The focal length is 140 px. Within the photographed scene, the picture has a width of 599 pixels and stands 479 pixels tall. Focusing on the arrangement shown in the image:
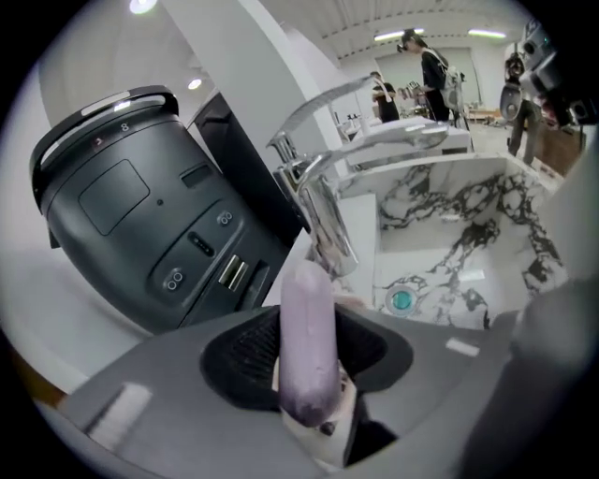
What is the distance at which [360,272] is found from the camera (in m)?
0.171

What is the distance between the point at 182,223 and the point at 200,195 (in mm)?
100

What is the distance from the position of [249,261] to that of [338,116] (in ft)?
9.535

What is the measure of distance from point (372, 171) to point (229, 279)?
0.466 meters

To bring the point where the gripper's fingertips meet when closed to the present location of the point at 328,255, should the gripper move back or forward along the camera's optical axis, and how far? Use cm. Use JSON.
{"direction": "forward", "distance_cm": 5.6}

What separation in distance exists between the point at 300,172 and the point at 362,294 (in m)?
0.145

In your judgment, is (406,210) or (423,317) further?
(406,210)

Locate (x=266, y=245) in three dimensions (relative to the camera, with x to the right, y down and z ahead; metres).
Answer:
(-0.137, 0.032, 0.544)

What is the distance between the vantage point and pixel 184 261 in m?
0.294

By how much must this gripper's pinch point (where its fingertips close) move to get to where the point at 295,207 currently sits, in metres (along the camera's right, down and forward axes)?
(-0.013, -0.081, 0.018)

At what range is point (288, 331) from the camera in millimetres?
77

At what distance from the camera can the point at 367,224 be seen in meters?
0.227

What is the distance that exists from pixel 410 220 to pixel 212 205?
0.548m

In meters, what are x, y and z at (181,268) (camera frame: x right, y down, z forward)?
(-0.297, 0.078, 0.284)

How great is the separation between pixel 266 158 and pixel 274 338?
20.76 inches

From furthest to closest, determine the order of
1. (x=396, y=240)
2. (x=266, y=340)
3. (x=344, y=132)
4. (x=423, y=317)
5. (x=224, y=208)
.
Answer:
1. (x=344, y=132)
2. (x=224, y=208)
3. (x=396, y=240)
4. (x=423, y=317)
5. (x=266, y=340)

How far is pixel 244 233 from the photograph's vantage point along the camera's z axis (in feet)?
1.531

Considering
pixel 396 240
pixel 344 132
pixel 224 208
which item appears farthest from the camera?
pixel 344 132

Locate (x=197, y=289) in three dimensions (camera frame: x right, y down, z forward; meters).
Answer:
(-0.269, 0.135, 0.305)

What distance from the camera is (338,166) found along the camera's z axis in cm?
41.7

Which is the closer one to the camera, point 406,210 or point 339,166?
point 406,210

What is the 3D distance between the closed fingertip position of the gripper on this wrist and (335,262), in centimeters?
7.4

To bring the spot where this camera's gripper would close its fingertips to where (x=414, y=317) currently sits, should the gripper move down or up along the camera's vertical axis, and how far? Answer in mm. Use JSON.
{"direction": "down", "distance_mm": 86}

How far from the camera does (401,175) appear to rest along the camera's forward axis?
0.789 ft

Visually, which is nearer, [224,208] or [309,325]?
[309,325]

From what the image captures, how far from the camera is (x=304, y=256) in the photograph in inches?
7.36

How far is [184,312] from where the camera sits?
0.271 m
